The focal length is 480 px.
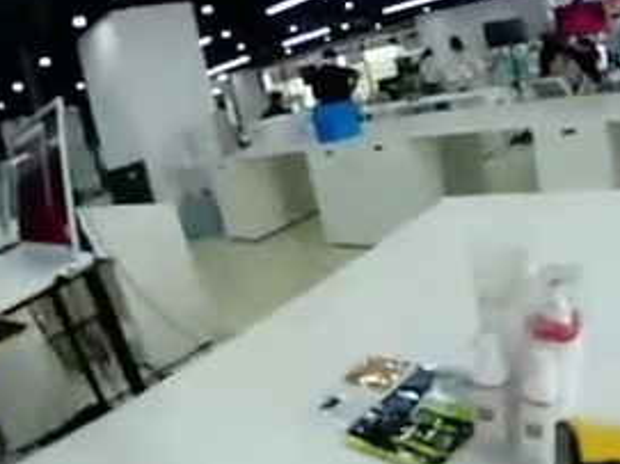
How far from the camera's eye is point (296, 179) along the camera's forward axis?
4.17 m

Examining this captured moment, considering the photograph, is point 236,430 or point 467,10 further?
point 467,10

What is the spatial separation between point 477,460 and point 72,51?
5.58 metres

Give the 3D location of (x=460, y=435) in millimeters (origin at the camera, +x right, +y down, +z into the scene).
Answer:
(147, 194, 414)

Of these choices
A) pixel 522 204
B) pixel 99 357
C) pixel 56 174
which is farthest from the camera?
pixel 99 357

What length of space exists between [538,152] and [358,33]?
380.5 cm

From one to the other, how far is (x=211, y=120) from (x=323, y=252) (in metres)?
1.80

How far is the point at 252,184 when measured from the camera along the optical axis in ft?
13.14

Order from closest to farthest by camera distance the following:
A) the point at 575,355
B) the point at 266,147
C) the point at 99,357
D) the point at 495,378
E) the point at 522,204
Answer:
1. the point at 575,355
2. the point at 495,378
3. the point at 522,204
4. the point at 99,357
5. the point at 266,147

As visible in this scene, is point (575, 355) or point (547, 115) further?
point (547, 115)

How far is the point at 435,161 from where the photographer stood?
3.00m

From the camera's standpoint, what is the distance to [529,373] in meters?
0.33

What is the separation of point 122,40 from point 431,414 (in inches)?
187.76

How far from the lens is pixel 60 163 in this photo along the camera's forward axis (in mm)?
635

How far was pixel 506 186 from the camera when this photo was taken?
3.85 m

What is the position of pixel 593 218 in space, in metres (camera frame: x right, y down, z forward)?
(0.578, -0.024, 0.852)

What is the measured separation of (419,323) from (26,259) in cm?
67.7

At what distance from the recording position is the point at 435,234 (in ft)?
3.31

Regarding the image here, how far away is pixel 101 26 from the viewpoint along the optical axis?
13.850 feet

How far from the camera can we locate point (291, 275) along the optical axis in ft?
10.20

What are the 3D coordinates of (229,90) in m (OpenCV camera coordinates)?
(-0.872, -1.567, 5.077)

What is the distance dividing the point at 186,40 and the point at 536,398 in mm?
5097

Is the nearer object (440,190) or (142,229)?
(142,229)
